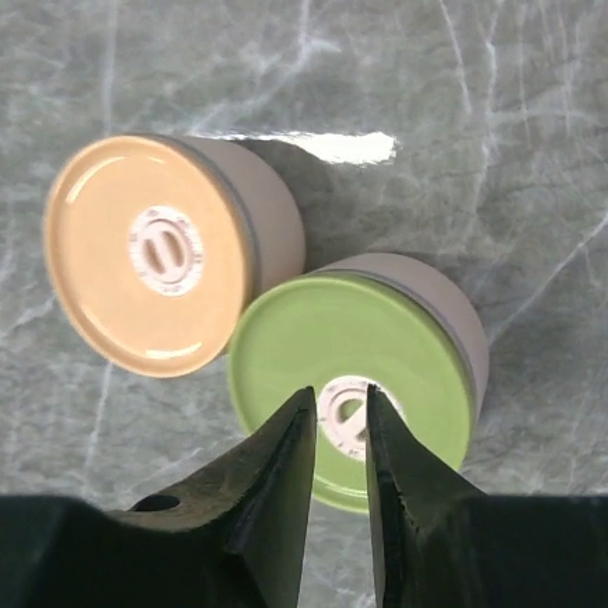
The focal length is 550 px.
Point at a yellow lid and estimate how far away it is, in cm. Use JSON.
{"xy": [146, 245], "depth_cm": 26.1}
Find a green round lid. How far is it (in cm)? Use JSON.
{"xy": [334, 332], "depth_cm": 23.5}
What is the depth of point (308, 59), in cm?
27.8
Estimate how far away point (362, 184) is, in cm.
28.8
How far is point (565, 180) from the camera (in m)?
0.255
